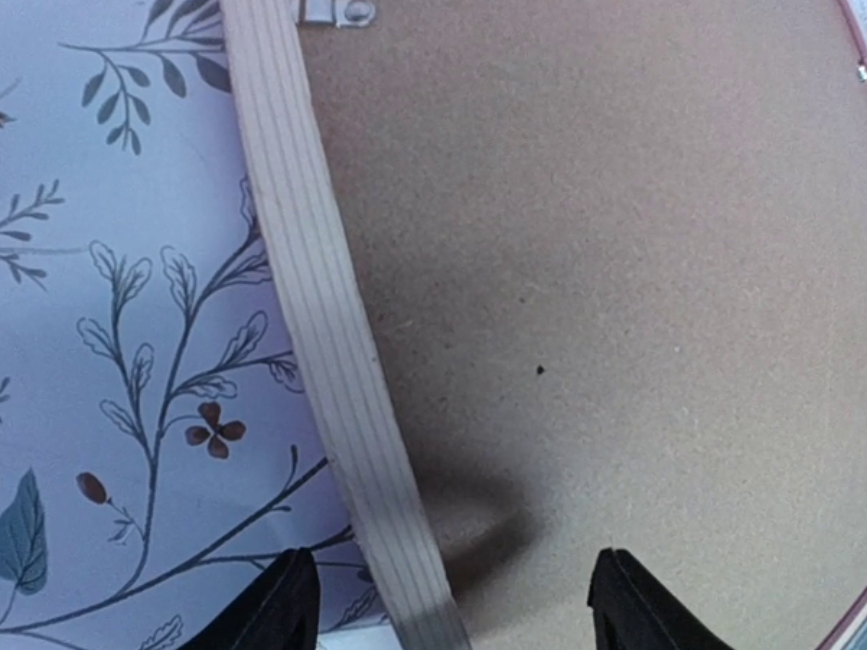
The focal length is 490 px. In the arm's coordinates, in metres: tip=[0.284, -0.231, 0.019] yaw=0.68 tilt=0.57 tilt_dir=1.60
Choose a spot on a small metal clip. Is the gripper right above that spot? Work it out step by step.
Small metal clip: pixel (312, 9)
Where the gripper would land: (453, 573)
Error right in the picture ≈ -0.031 m
Error up in the picture ≈ 0.127 m
Picture right, in the arm's axes = (cos(yaw), sin(yaw)) = (cos(0.68), sin(0.68)) = (0.778, 0.629)
Picture up, in the arm's axes = (-sin(yaw), cos(yaw)) = (-0.629, 0.778)
Move = error right × picture right + error up × picture up = -0.031 × (0.778, 0.629) + 0.127 × (-0.629, 0.778) = (-0.104, 0.079) m
Target = tip + move = (0.284, -0.231) + (-0.104, 0.079) = (0.180, -0.152) m
Length of the move = √((-0.104)² + 0.079²) = 0.131 m
Lined up (within 0.02 m)? 0.131 ≥ 0.02, so no
